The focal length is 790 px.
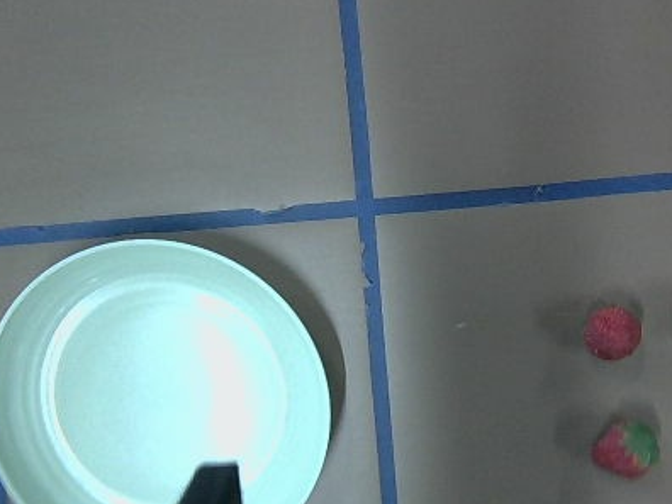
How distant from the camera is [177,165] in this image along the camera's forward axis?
1.522ft

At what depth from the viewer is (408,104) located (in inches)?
17.54

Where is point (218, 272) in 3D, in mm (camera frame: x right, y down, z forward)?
(-65, 12, 454)

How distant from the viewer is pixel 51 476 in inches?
19.02

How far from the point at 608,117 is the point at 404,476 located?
0.24 m

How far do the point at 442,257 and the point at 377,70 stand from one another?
0.11 m

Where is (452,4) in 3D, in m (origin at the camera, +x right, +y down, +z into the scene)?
(0.064, -0.135, 0.436)

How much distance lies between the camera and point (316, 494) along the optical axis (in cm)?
48.5

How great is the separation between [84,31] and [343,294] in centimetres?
20.3

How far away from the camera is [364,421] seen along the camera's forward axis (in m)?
0.47

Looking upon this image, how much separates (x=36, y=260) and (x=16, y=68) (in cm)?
10.8

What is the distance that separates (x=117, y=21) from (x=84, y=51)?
0.03 meters

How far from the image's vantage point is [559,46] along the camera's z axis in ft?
1.42

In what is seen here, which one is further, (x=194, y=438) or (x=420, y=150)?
(x=194, y=438)

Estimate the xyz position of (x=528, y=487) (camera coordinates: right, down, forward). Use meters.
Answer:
(0.117, 0.144, 0.471)

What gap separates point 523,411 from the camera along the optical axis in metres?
0.46

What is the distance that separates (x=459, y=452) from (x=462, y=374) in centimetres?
4.9

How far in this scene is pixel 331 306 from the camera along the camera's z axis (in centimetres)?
46.6

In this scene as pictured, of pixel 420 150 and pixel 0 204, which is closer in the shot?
pixel 420 150

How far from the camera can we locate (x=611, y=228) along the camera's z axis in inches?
17.46
